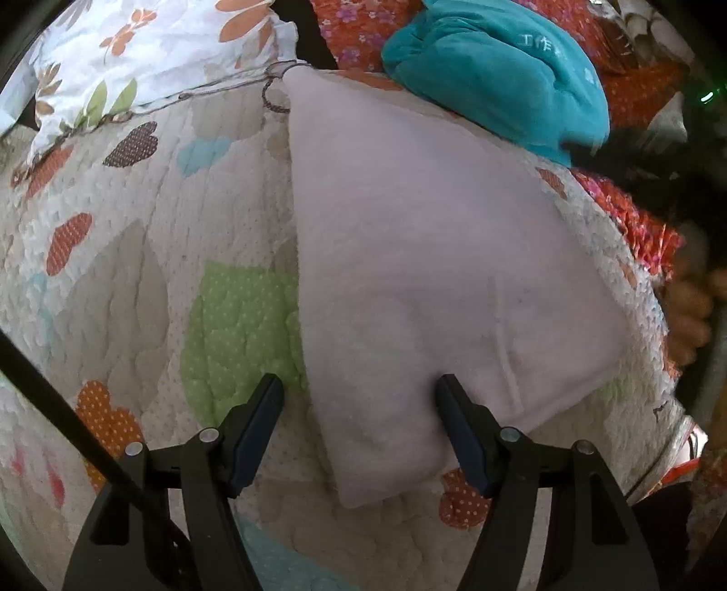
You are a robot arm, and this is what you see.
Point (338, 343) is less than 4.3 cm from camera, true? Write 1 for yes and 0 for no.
0

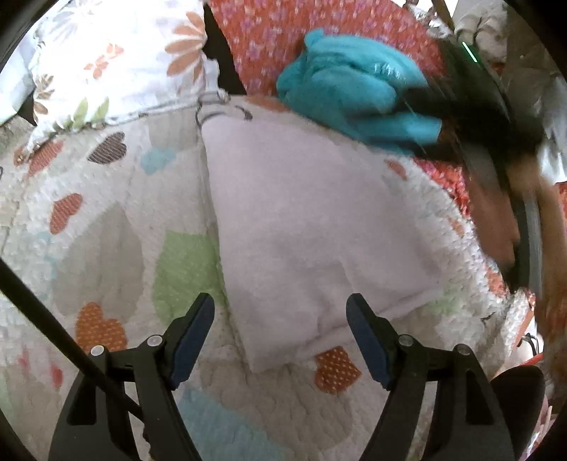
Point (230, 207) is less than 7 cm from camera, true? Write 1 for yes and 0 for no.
0

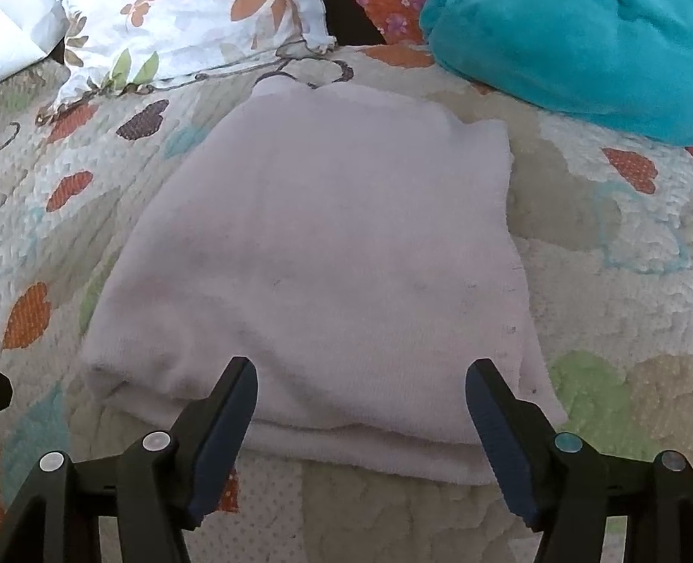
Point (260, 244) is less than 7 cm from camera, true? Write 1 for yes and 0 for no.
0

